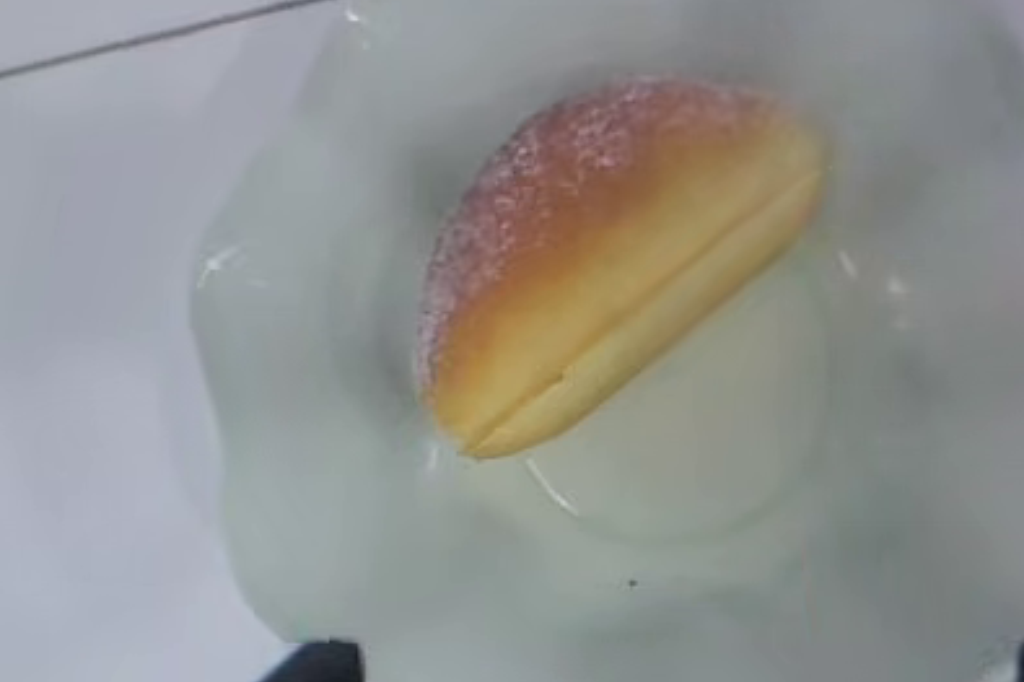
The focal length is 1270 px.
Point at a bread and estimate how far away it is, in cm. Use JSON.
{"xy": [636, 200], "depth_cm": 29.1}
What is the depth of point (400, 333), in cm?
33.4
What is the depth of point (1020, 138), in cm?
30.9
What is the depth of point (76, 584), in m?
0.344
